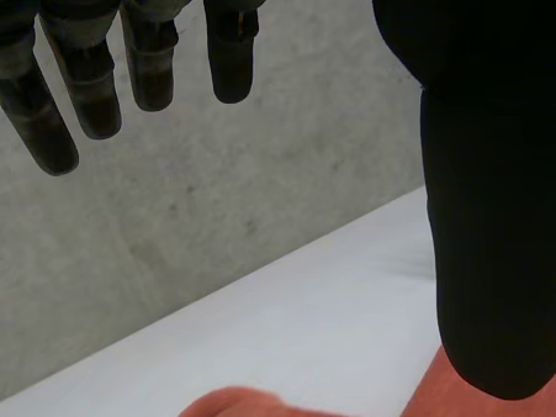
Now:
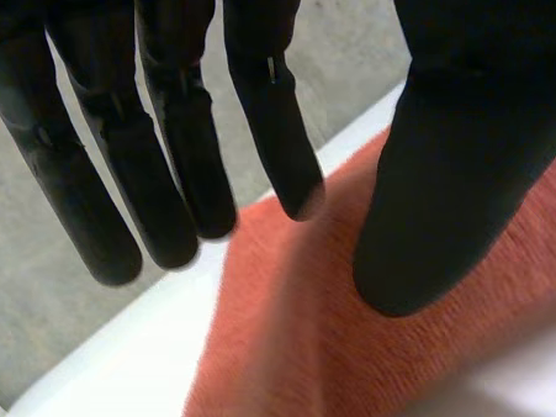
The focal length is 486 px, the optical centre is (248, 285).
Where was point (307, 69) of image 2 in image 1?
[153, 256]
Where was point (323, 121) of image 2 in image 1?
[158, 299]
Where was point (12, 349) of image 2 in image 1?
out of view
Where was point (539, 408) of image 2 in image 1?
out of view
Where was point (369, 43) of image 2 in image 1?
[211, 245]
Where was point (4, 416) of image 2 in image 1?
out of view
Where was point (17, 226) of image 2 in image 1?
out of view
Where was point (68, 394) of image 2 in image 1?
out of view
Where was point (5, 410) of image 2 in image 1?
out of view
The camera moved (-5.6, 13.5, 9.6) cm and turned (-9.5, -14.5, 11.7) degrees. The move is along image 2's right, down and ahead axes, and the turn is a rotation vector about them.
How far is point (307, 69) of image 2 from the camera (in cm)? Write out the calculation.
In image 1: (153, 256)
Lens distortion: small
Without the rotation = (153, 256) rotated by (9.5, 14.5, -11.7) degrees = (264, 183)
Parallax in y = 183 - 69 = 114 px
Pixels from centre = 183 - 285 = -102 px
Depth = (focal length × move down - pixels from centre × move ahead) / parallax = (486 × 13.5 - (-102) × 9.6) / 114 = (6561 - (-979.2)) / 114 = 7540.2 / 114 = 66.1 cm
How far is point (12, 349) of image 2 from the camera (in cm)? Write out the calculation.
In image 1: out of view, so can't triangulate
Estimated depth ≈ 63.4 cm
